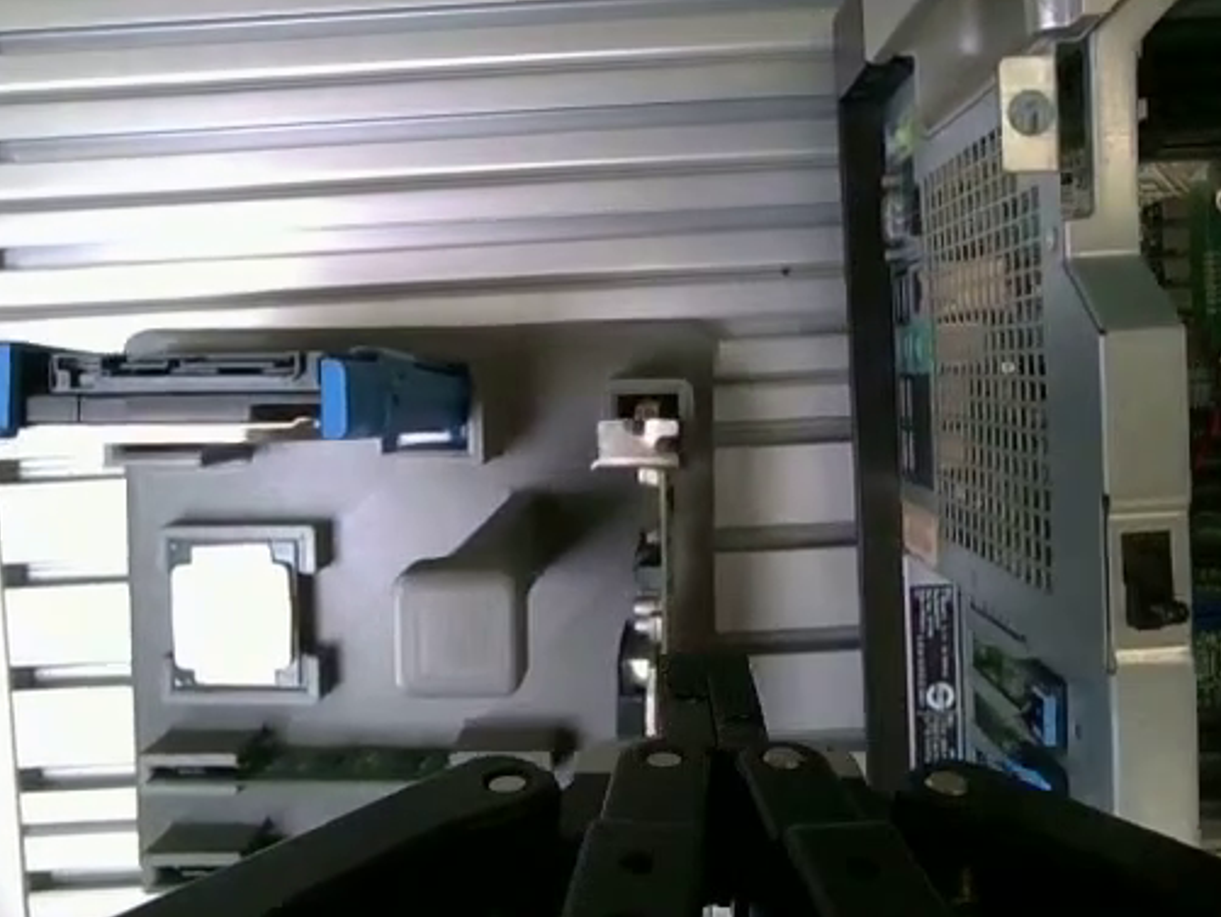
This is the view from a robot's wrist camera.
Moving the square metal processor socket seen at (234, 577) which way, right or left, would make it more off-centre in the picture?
Left
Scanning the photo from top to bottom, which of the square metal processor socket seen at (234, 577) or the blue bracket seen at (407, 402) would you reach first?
The blue bracket
